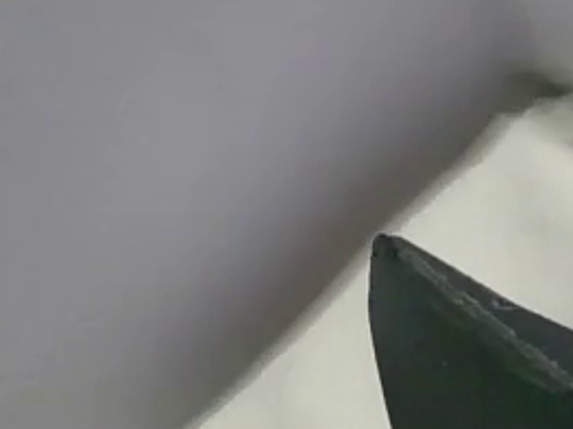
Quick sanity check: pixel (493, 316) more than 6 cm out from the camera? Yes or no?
yes
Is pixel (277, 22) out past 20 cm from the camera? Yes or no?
yes
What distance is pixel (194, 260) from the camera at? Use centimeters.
Maybe 34.4 cm.
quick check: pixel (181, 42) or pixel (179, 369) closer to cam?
Pixel (181, 42) is closer.
